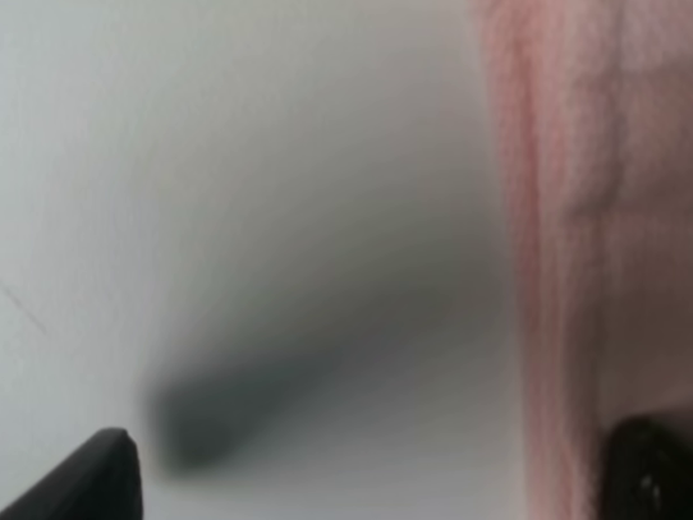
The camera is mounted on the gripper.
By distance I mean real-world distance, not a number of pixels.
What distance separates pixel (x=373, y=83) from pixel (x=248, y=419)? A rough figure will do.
2 inches
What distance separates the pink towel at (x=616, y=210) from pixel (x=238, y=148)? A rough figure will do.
2 inches
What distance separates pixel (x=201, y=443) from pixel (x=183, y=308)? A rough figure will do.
1 inch
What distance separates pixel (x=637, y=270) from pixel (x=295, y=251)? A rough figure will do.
2 inches
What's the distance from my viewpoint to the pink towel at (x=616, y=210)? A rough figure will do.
4 inches
